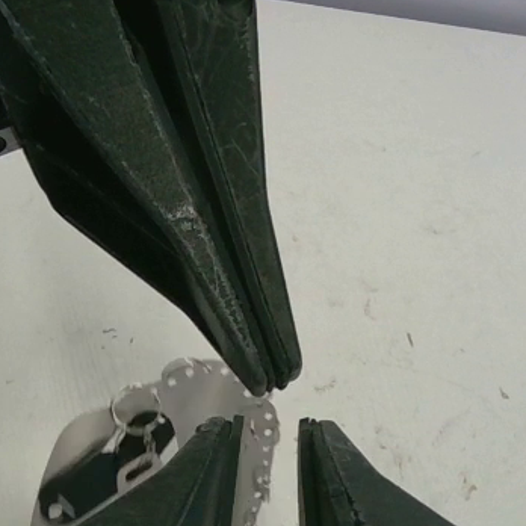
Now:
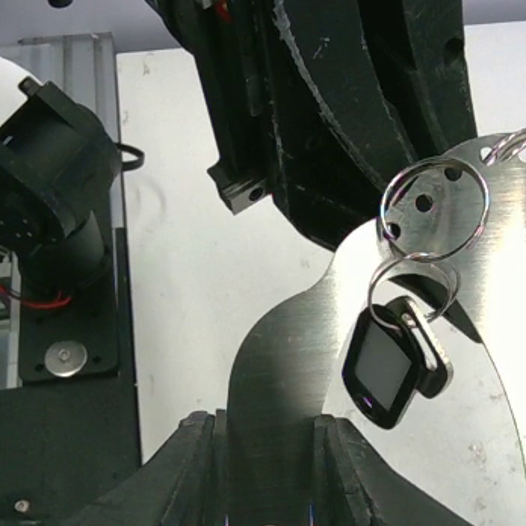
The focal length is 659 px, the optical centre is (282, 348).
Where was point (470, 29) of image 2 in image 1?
[307, 8]
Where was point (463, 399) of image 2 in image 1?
[290, 390]
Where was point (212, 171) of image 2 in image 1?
moved
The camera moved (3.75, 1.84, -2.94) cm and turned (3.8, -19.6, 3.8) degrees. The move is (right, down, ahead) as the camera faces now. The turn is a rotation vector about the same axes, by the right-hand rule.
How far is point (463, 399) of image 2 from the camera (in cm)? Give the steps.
Same point in image 1: (290, 390)
Lens distortion: small
Corrected for the turn = (290, 390) rotated by (-3.8, 19.6, -3.8) degrees = (531, 430)
Disparity in x = 531 - 463 = 68 px
Pixels from centre = 531 - 282 = 249 px
Depth = (focal length * move right - pixels from centre * move ahead) / disparity = (659 * 3.75 - 249 * (-2.94)) / 68 = (2471.25 - (-732.06)) / 68 = 3203.31 / 68 = 47.1 cm
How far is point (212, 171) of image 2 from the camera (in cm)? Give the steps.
Same point in image 1: it moved, so can't triangulate
Depth ≈ 22.4 cm
